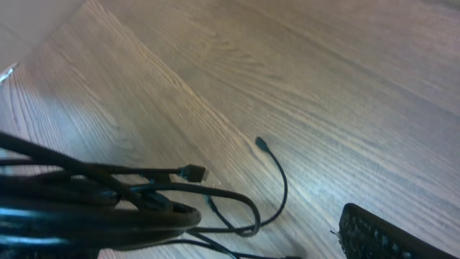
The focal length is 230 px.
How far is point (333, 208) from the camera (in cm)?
31.7
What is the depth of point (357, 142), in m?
0.338
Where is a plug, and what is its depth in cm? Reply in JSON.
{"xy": [194, 173], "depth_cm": 39.7}
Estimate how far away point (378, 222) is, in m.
0.075
